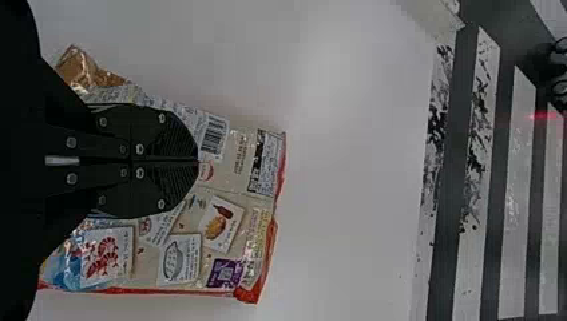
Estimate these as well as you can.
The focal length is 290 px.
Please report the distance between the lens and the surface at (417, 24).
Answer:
0.492 metres.
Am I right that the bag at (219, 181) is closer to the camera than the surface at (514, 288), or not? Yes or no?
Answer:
Yes.
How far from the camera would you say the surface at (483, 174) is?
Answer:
2.258 metres.
